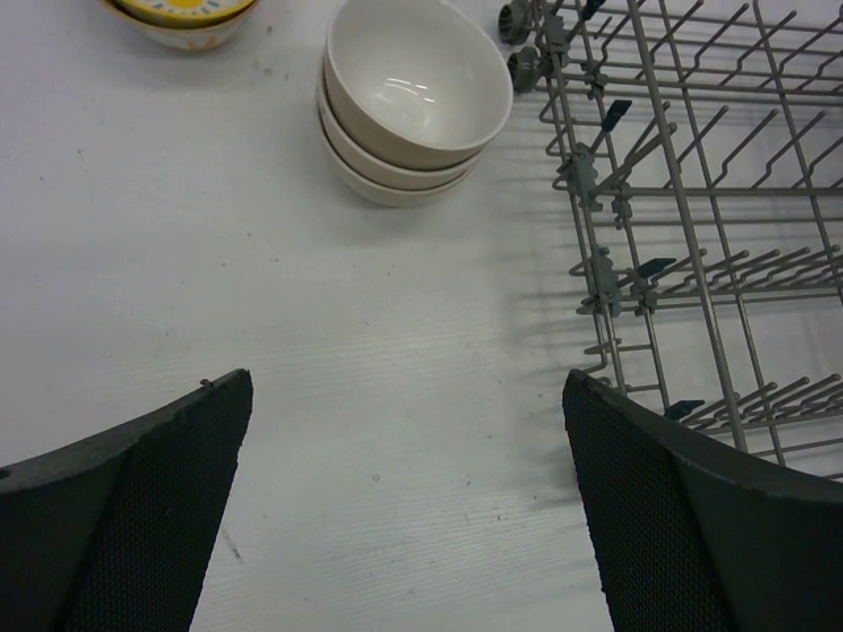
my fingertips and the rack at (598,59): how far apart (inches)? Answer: about 17.5 inches
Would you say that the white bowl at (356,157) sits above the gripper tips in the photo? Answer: yes
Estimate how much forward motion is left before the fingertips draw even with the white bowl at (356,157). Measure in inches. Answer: about 7.8 inches
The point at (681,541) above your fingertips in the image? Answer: no
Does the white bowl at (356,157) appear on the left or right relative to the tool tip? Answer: left
